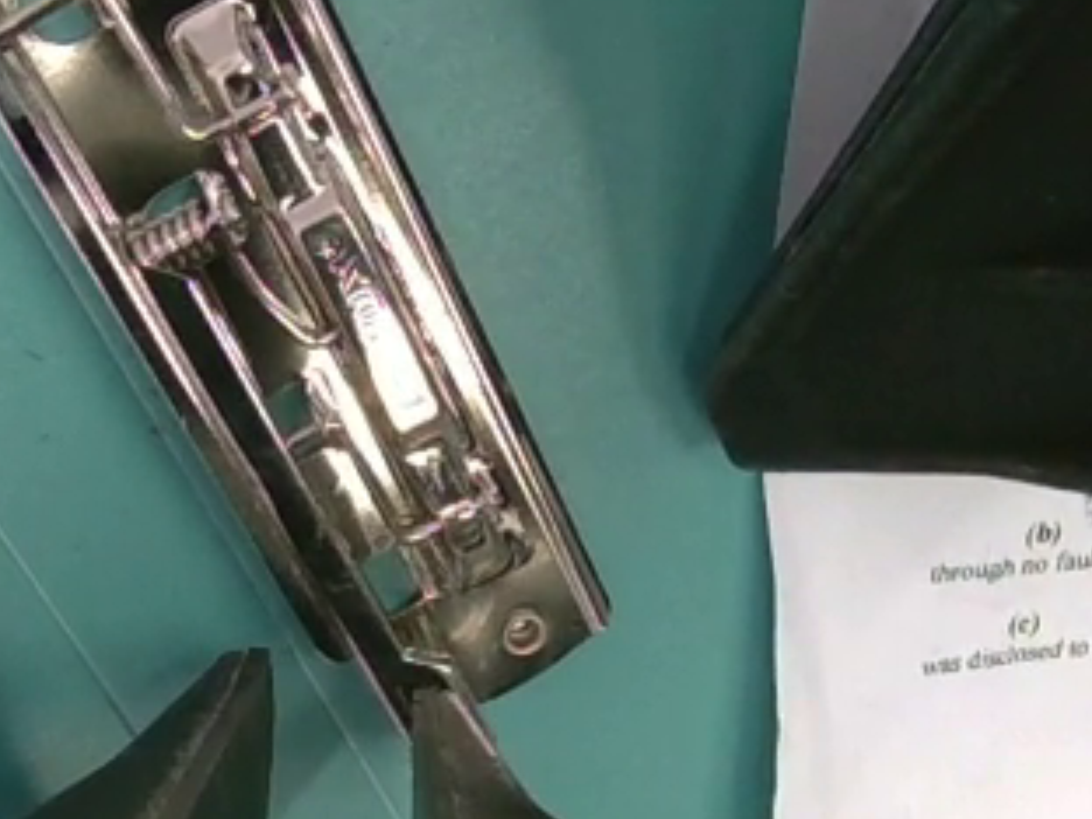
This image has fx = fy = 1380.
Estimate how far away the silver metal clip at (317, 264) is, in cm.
14.2
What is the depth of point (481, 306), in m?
0.150
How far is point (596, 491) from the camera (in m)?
0.160
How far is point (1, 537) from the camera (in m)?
0.148
